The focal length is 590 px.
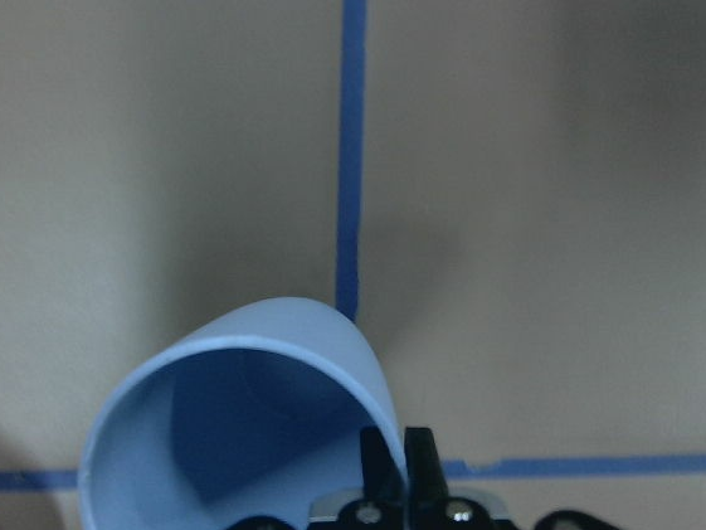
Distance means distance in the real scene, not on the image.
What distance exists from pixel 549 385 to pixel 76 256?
0.209 meters

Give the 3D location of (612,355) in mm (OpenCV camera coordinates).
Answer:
(114, 40, 260)

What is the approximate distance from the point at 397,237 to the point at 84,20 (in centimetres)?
14.7

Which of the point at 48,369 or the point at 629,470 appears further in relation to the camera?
the point at 629,470

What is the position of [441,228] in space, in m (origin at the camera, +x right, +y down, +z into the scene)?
(0.037, -0.015, 0.245)

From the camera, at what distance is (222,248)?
24.3 centimetres

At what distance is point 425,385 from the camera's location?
259 millimetres

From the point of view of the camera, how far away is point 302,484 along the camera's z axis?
8.07 inches

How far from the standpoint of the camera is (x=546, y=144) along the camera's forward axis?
0.239 meters

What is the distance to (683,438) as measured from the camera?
0.888 feet

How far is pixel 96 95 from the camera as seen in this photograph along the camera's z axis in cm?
22.8

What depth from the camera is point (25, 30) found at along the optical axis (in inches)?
8.77

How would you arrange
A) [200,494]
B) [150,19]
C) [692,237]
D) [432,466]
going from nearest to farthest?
[432,466] < [200,494] < [150,19] < [692,237]

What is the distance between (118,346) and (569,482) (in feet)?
0.689

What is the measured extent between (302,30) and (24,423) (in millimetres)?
202

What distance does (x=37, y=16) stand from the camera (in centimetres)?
22.2

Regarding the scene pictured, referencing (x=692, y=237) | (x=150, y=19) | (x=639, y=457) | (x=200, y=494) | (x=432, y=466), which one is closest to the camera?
(x=432, y=466)

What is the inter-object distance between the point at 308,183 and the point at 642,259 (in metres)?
0.146

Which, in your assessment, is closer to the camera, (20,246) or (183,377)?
(183,377)

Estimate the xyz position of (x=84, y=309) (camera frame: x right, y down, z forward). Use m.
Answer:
(-0.111, 0.018, 0.246)

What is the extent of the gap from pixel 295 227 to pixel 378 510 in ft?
0.458

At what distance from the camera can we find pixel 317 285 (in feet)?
0.812

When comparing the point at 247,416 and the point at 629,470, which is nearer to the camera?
the point at 247,416
